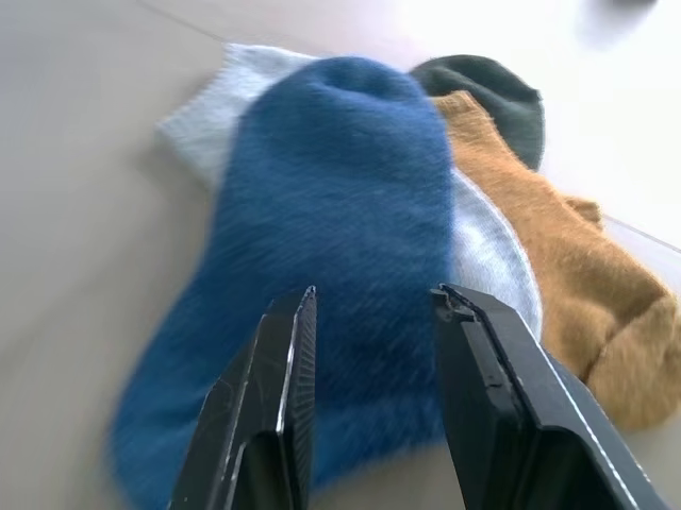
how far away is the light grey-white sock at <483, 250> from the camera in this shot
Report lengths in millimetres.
Looks like 132 mm.
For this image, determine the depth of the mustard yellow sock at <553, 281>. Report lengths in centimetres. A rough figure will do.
15 cm from the camera.
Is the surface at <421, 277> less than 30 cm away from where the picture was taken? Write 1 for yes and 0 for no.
1
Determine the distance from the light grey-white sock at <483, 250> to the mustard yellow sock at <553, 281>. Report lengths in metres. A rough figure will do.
About 0.03 m apart.
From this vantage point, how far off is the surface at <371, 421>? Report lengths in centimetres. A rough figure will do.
The depth is 10 cm.
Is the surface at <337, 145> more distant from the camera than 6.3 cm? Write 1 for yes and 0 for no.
1
